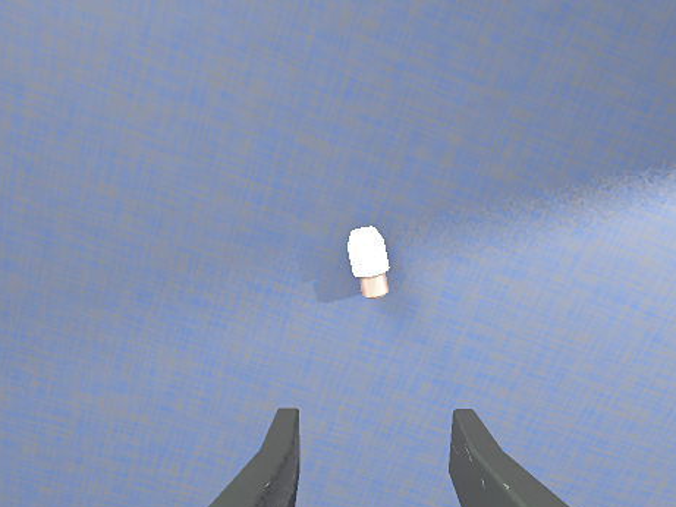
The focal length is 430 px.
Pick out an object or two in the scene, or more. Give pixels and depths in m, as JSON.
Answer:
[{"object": "plug", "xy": [368, 261], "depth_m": 0.213}]

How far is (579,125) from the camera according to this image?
0.717 ft

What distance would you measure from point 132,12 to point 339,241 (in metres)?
0.146

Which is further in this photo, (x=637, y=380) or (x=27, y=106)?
(x=637, y=380)

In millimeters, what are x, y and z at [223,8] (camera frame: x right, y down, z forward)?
(-54, -115, 203)

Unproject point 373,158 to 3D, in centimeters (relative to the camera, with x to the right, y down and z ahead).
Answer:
(1.8, -4.8, 22.0)

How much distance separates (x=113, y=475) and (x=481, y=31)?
32.1 centimetres

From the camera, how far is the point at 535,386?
0.826 ft

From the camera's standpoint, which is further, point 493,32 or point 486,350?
point 486,350

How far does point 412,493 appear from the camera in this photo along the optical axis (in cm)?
26.7

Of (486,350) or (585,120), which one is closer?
(585,120)

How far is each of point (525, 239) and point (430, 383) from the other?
0.097 m

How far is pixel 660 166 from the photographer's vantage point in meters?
0.224

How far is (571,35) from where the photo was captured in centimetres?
20.9

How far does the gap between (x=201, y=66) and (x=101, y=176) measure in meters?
0.075

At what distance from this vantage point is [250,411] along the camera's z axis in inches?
9.93

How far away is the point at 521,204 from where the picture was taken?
0.745 feet

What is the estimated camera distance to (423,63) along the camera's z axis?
211 mm
